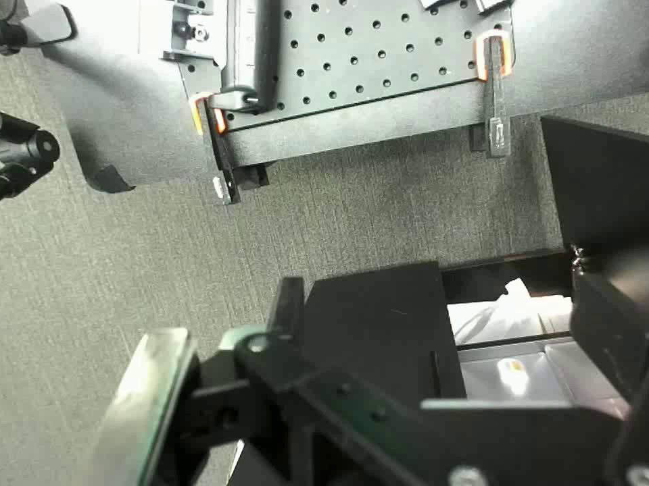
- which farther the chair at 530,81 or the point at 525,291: No chair visible.
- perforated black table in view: Yes.
